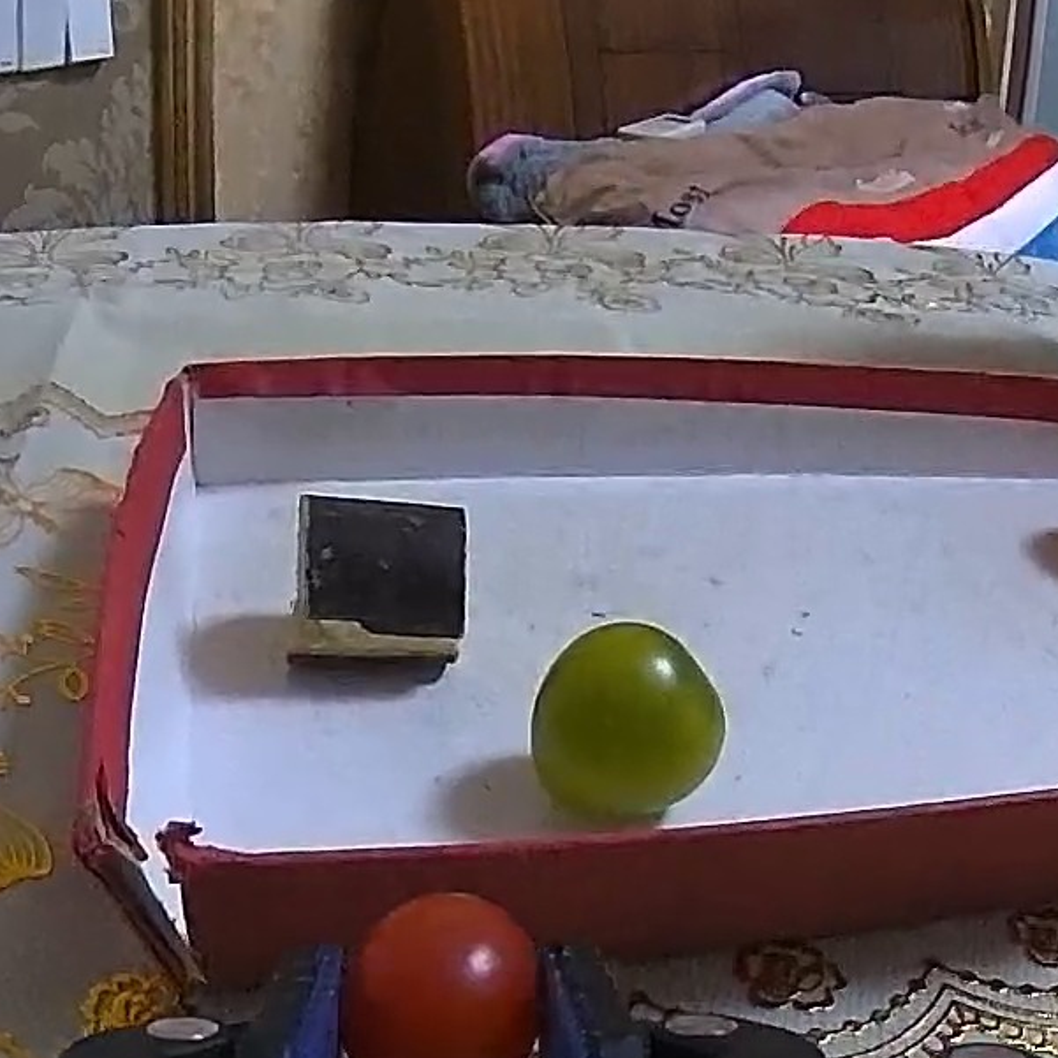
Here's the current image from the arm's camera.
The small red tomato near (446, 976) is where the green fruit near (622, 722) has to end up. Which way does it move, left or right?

left

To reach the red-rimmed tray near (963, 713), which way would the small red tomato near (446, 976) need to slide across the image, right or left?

right

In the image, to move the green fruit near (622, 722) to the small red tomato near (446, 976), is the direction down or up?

down

